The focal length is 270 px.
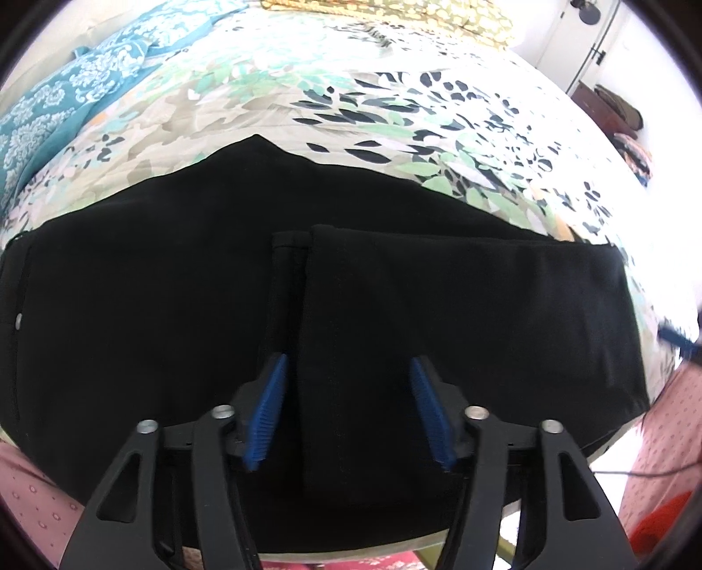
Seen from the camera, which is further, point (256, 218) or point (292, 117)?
point (292, 117)

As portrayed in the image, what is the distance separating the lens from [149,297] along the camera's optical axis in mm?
118

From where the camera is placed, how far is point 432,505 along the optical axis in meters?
0.101

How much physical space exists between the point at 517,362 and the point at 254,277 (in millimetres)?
158

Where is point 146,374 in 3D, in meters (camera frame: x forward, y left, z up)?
(0.106, 0.103, -0.043)

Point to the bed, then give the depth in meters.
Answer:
(395, 88), 0.314 meters

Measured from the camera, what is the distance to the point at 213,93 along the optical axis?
0.262 meters

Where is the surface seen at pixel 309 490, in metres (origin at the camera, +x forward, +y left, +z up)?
(0.098, 0.017, -0.092)

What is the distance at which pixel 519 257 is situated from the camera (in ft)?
0.514

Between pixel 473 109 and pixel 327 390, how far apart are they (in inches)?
17.19

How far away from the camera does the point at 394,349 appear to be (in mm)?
125

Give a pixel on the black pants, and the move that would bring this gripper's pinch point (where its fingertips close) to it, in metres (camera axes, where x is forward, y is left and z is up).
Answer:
(154, 307), offset (-0.013, 0.103, 0.025)

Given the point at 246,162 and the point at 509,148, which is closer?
the point at 246,162

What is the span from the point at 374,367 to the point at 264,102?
0.313 metres

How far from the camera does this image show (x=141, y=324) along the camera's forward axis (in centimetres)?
11.3

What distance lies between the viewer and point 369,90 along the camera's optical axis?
0.982ft

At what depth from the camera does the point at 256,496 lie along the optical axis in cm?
9.5

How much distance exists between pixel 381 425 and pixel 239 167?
0.175 metres

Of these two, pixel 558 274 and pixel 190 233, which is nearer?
pixel 190 233
